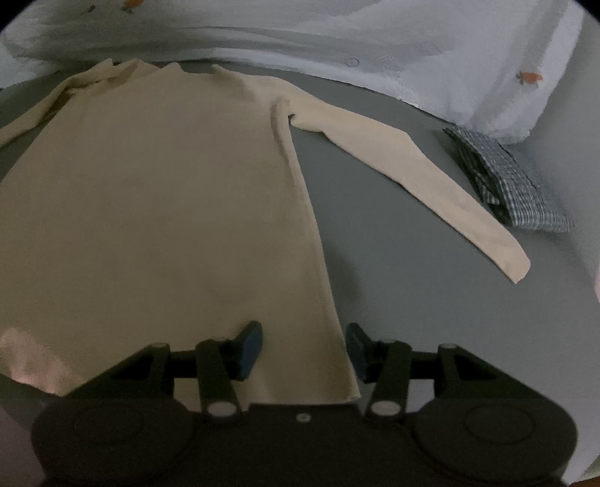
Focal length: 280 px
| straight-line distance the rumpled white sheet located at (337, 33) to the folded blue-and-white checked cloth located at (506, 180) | 38.9 centimetres |
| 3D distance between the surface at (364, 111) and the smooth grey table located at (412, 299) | 33.6 centimetres |
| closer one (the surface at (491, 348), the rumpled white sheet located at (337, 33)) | the surface at (491, 348) |
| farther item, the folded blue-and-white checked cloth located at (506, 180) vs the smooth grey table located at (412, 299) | the folded blue-and-white checked cloth |
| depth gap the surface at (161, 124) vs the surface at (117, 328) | 11.4 centimetres |
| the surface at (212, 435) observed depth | 4.7 centimetres |
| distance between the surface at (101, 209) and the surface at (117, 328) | 10.3 centimetres |
